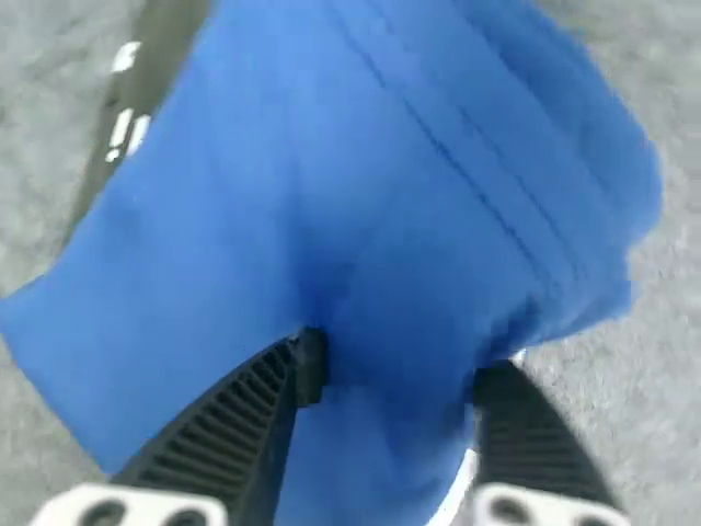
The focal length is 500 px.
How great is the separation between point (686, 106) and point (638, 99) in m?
0.027

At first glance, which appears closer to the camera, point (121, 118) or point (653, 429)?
point (121, 118)

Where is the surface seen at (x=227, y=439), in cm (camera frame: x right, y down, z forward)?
(-2.2, 3.3, 9.1)

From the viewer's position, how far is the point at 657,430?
0.278 m

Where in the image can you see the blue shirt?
(363, 196)

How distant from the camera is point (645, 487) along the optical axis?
0.285 meters

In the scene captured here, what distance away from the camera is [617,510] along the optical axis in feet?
0.242

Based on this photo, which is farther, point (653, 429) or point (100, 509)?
point (653, 429)

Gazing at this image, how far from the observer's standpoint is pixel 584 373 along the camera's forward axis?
0.262 metres

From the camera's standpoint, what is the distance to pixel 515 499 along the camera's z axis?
7.3cm

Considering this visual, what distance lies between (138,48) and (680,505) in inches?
14.77

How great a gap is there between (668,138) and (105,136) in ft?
0.839

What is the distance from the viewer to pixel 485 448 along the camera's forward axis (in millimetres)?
90

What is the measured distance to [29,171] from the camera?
200 millimetres

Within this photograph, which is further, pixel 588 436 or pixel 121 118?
pixel 588 436

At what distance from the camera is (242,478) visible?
0.084 m

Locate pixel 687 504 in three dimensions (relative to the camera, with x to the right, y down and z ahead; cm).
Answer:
(20.4, 14.7, 29.3)
